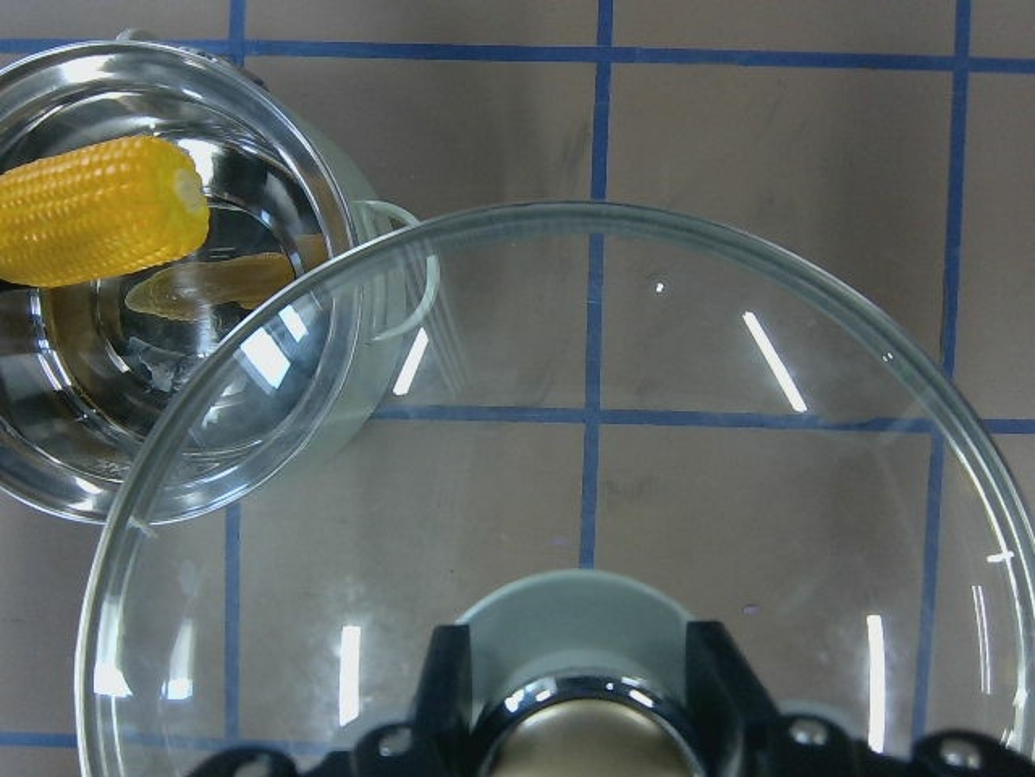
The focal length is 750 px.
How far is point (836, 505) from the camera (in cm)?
50.5
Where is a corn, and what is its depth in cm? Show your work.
Pixel: (109, 209)
Opposite edges: (83, 148), (111, 276)
Apparent span = √((111 − 83)² + (276 − 148)²) = 131 px
Real span ≈ 5.6 cm
Distance from the camera = focal length × real span / apparent span = 750 × 5.6 / 131 = 32.1 cm
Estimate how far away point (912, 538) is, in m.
0.502
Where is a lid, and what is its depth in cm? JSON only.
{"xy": [637, 395], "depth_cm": 50.2}
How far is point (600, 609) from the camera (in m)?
0.153
